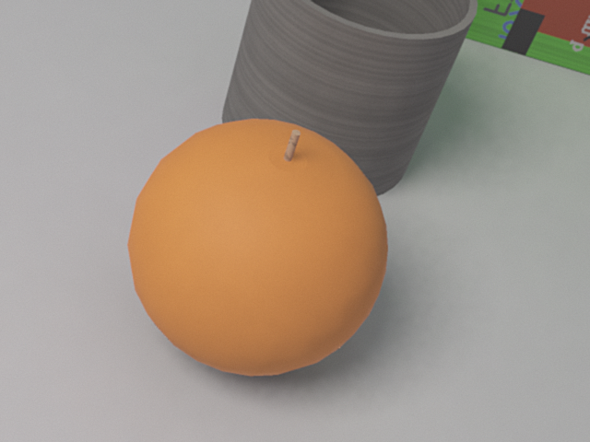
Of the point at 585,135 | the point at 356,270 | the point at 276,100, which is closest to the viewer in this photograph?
the point at 356,270

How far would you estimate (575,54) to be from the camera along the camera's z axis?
514 mm

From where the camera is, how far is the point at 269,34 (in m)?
0.365

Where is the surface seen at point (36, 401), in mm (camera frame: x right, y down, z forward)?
(-78, 55, 300)

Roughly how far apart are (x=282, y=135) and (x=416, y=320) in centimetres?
10.2

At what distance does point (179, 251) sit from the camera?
11.09 inches

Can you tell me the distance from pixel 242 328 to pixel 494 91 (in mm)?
253

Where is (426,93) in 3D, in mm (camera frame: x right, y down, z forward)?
(50, -48, 374)

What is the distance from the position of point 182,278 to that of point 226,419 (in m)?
0.057

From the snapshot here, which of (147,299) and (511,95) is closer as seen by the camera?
(147,299)

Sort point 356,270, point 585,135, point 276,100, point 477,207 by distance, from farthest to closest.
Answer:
point 585,135
point 477,207
point 276,100
point 356,270

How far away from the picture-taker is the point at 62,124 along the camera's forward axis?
39.1 centimetres

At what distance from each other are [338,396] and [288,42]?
0.128 metres

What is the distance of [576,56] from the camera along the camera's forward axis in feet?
1.690

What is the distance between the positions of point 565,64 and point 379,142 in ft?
0.603

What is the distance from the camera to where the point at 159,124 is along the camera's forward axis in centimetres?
40.6

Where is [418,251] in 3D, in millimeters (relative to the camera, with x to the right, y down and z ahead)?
(49, 12, 391)

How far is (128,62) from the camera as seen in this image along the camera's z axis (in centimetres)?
43.0

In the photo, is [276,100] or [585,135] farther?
[585,135]

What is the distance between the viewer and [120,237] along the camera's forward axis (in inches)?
14.03

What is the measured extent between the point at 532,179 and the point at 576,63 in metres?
0.105

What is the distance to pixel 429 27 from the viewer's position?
0.411 meters
